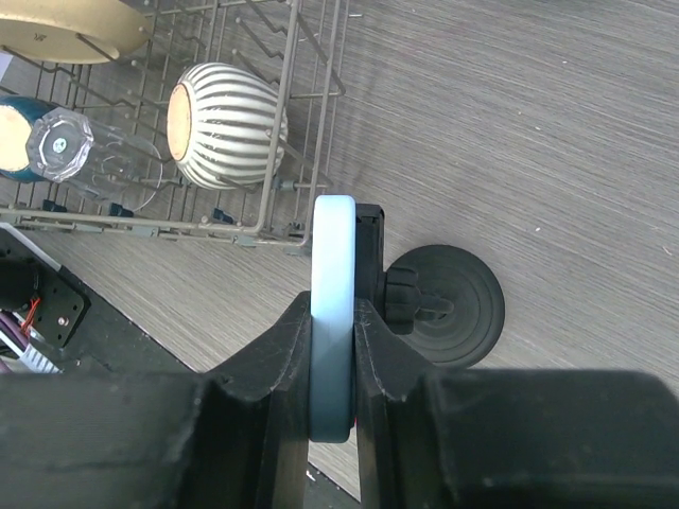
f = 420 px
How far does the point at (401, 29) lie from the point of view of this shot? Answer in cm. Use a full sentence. The distance between the lens and the point at (401, 29) is 41.6 centimeters.
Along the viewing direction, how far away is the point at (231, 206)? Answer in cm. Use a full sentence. The point at (231, 206) is at a depth of 44.8 centimeters.
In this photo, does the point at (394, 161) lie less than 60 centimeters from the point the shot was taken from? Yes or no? Yes.
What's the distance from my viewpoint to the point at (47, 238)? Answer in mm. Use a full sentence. From where the picture was taken, the point at (47, 238) is about 525 millimeters away.
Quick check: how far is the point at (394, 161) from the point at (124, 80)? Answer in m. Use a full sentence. The estimated distance from the point at (124, 80) to the point at (394, 161) is 0.356 meters.
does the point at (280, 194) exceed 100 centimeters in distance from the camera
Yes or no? No.
